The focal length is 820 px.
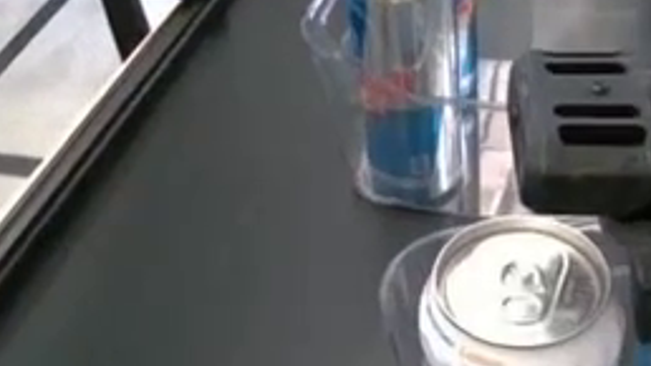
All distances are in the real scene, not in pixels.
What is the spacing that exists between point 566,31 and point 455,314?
1.229 ft

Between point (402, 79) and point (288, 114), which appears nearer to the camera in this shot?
point (402, 79)

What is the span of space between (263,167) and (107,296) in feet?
0.421

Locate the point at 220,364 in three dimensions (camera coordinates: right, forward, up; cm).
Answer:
(-5.3, 40.8, -9.2)

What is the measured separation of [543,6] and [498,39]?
5.0 cm

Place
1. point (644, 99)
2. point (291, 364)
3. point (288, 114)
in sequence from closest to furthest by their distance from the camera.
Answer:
1. point (644, 99)
2. point (291, 364)
3. point (288, 114)

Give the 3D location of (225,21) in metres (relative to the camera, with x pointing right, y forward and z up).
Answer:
(-0.079, 0.662, 0.125)

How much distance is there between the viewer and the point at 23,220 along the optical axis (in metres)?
0.488

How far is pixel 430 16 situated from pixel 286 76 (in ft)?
0.689

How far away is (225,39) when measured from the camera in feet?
2.108

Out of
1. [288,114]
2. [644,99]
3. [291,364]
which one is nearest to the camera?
[644,99]

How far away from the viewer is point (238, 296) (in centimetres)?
44.1

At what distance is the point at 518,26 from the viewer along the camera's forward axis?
592 mm

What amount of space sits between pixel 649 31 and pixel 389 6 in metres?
0.255

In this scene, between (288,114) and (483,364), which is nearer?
(483,364)

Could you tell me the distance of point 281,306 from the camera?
430 millimetres

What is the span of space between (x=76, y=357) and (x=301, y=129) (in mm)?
207

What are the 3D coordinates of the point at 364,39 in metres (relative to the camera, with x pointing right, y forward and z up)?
(0.019, 0.407, 0.068)

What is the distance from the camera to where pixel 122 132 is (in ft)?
1.847

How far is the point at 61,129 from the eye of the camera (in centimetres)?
209.4

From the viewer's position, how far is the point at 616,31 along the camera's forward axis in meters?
0.568

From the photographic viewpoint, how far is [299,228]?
473 millimetres

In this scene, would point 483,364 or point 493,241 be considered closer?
point 483,364
